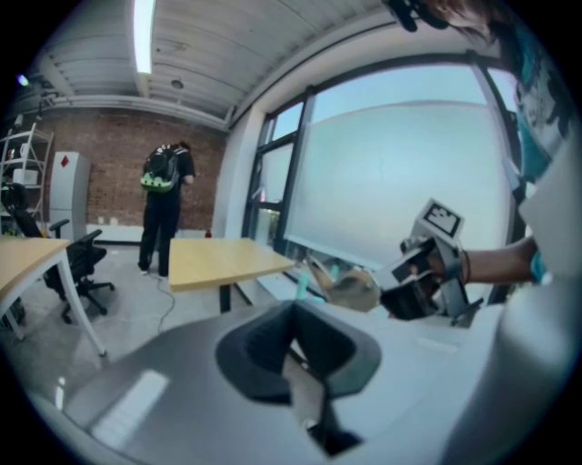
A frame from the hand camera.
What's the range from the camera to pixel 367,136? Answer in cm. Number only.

86.7

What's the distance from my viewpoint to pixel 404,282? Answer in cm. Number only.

13.0

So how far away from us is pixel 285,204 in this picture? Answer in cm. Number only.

137.4

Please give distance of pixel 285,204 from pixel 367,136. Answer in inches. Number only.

37.6

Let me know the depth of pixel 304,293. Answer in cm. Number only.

97.5

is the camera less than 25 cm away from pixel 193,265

no

